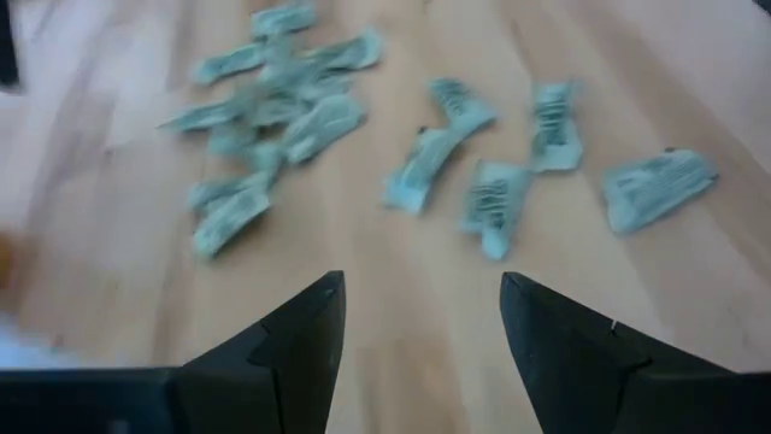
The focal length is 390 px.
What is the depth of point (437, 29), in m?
0.282
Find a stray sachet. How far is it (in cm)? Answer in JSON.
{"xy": [648, 186], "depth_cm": 18.5}
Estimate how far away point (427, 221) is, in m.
0.208
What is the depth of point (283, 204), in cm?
23.4
